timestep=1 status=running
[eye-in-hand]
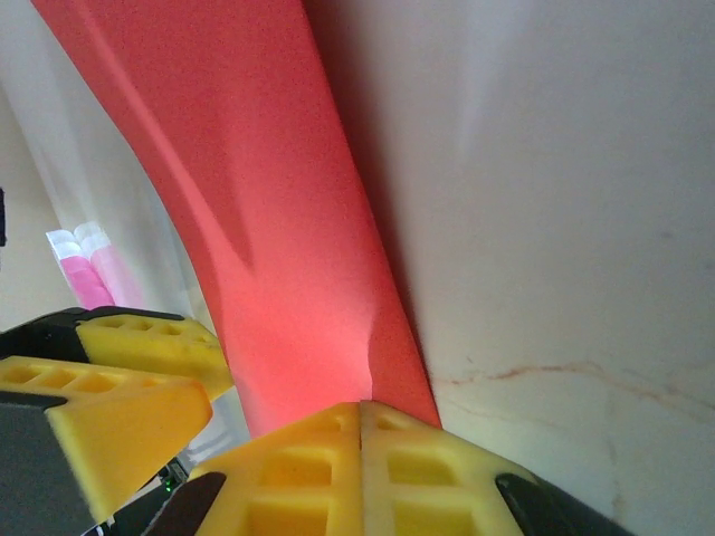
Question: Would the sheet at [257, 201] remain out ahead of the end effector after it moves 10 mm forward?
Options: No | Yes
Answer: Yes

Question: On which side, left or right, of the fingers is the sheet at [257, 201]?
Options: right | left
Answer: left

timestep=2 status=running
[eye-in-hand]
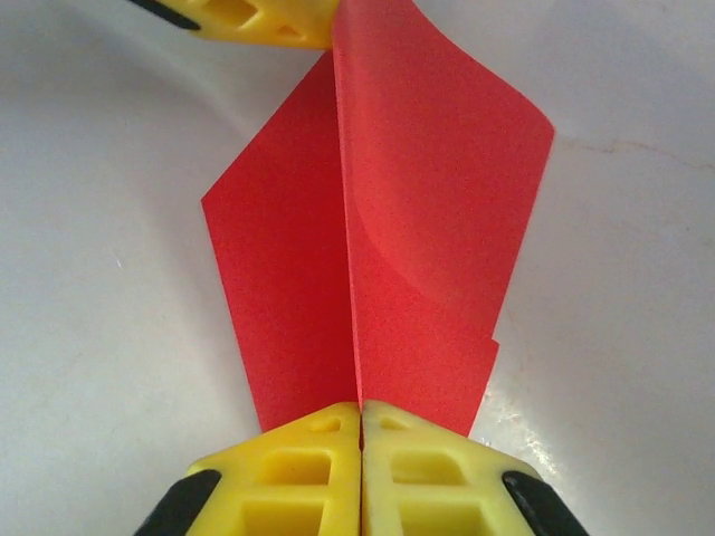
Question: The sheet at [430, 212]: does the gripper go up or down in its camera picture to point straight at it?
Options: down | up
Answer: up

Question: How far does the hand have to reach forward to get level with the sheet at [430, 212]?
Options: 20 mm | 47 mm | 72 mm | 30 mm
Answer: 72 mm

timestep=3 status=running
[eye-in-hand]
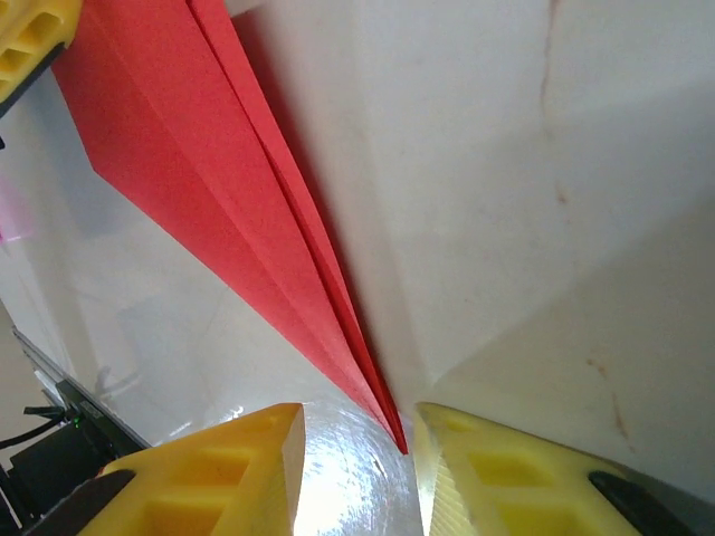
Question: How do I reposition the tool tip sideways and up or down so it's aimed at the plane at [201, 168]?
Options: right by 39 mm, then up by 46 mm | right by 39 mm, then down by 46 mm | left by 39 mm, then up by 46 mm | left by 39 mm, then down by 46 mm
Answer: left by 39 mm, then up by 46 mm

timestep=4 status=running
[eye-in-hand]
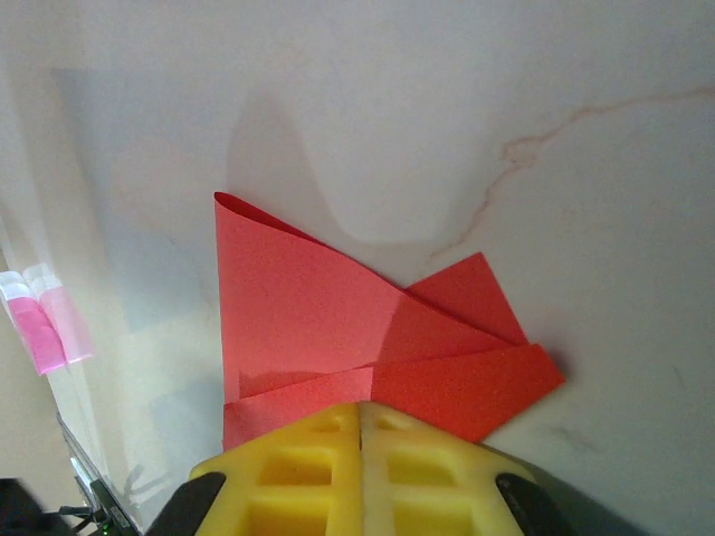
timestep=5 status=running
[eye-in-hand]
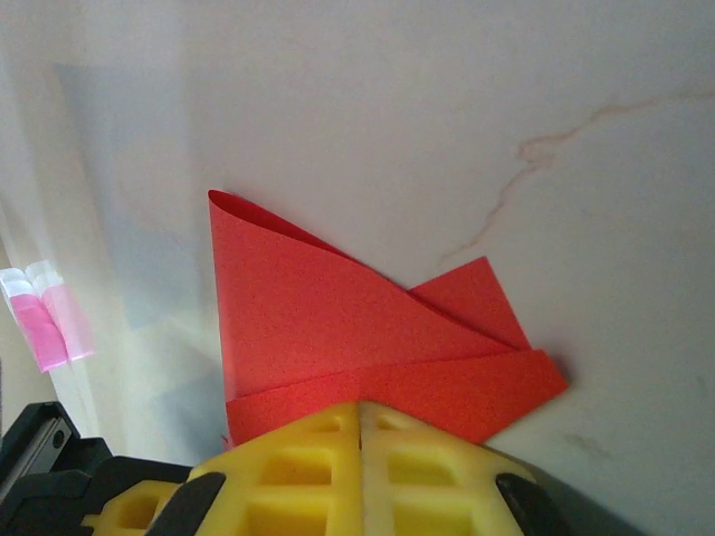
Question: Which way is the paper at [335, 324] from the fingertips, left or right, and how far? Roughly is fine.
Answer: Left by 5 mm

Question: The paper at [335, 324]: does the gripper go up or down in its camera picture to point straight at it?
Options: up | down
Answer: up

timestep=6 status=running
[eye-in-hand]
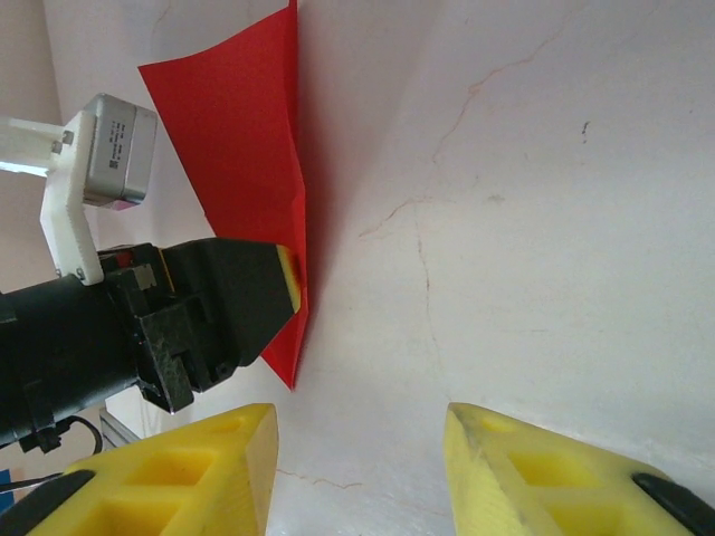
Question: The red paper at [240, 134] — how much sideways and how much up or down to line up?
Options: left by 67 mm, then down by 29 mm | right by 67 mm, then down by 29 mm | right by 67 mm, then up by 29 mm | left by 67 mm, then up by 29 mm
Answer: left by 67 mm, then up by 29 mm

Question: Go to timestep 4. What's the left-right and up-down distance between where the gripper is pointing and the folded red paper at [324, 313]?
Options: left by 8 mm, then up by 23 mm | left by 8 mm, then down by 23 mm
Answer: left by 8 mm, then up by 23 mm

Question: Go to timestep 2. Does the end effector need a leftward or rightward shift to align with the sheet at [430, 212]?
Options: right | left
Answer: right

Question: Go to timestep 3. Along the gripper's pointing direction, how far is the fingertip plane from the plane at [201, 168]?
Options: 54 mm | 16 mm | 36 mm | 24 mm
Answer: 36 mm

